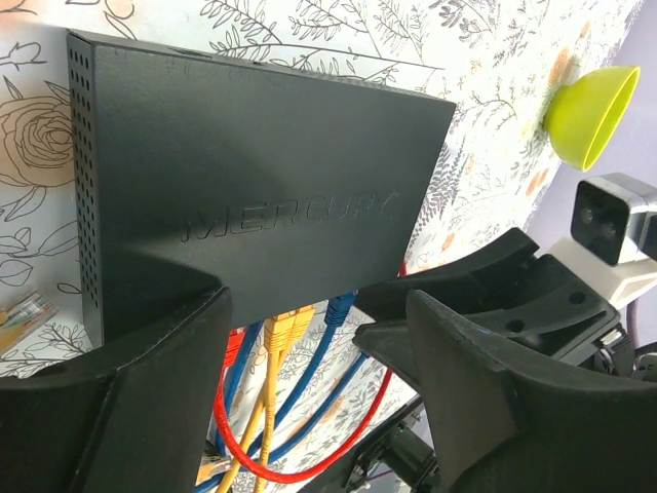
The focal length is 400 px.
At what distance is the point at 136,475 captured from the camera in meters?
0.08

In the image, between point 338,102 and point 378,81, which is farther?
point 378,81

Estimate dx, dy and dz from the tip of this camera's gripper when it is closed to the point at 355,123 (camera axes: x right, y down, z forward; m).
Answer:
(0.015, -0.067, 0.006)

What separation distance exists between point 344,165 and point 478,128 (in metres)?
0.22

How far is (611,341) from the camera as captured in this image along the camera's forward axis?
7.78 inches

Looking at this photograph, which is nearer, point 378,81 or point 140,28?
point 140,28

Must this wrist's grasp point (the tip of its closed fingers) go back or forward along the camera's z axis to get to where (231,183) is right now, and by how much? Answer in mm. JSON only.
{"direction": "back", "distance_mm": 20}

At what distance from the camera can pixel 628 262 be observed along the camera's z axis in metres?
0.22

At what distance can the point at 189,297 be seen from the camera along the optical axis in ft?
0.46

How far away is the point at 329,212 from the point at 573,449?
12.7cm

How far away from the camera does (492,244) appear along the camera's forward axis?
0.855 ft

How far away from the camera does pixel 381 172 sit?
18.1cm

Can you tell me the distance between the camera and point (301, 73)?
13.5 centimetres

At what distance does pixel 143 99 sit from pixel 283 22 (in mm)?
76

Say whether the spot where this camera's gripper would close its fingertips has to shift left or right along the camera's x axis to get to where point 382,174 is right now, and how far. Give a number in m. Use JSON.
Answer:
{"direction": "right", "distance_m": 0.029}

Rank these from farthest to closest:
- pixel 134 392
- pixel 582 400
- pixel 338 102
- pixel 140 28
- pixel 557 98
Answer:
pixel 557 98, pixel 338 102, pixel 140 28, pixel 134 392, pixel 582 400

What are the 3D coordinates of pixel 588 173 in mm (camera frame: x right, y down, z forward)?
(423, -122, 628)

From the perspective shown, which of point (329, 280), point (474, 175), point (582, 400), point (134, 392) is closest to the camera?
point (582, 400)

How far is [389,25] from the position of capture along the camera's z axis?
0.636ft

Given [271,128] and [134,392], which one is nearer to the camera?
[134,392]

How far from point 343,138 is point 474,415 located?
0.352 feet

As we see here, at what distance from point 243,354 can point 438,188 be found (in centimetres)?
20.4

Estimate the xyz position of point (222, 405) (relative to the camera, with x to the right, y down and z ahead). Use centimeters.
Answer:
(-5.0, 7.8, 20.3)

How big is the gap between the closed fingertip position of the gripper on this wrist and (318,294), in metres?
0.04

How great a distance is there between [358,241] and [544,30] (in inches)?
11.15

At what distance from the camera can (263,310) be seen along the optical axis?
0.17 metres

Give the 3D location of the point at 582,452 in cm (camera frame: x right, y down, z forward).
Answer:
(3.6, 2.8, 5.5)
